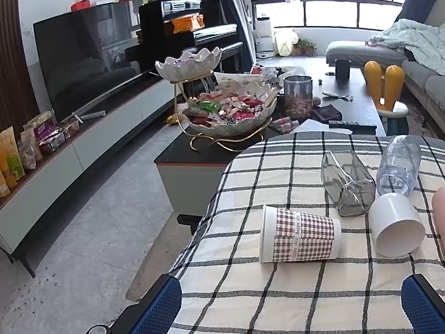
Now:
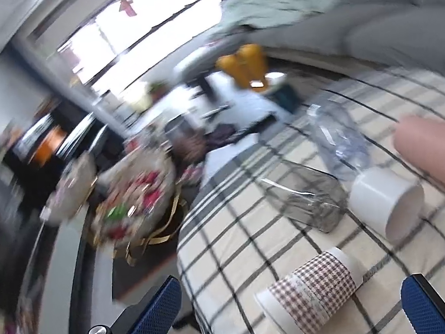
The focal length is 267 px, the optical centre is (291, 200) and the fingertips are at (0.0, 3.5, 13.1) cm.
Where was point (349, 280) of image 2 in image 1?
[328, 249]
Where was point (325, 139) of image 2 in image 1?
[390, 159]
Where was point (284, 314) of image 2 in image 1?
[272, 234]
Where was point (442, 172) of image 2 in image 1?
out of view
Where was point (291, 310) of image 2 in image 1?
[278, 235]
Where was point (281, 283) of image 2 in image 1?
[288, 213]
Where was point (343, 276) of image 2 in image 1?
[327, 242]
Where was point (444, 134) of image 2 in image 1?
out of view
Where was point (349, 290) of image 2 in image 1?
[323, 255]
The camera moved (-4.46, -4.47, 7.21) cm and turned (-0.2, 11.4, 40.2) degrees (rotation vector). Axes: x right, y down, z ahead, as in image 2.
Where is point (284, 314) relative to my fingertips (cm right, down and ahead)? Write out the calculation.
Same point in image 1: (272, 234)
Lens distortion: too large to triangulate
Depth by eye ~ 21.6 cm
Right of the camera ~ -0.6 cm
Down from the camera ~ 9.8 cm
From the fingertips = (right, down, depth) - fingertips = (-0.6, 9.8, 21.6) - (0.0, 3.5, 13.1) = (-0.6, 6.3, 8.5) cm
Between the fingers? no
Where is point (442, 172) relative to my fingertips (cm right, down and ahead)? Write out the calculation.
Same point in image 1: out of view, so can't triangulate
Depth by eye ~ 26.2 cm
Right of the camera ~ 16.9 cm
Down from the camera ~ -3.2 cm
From the fingertips = (right, down, depth) - fingertips = (16.9, -3.2, 26.2) - (0.0, 3.5, 13.1) = (16.9, -6.7, 13.1) cm
Between the fingers? no
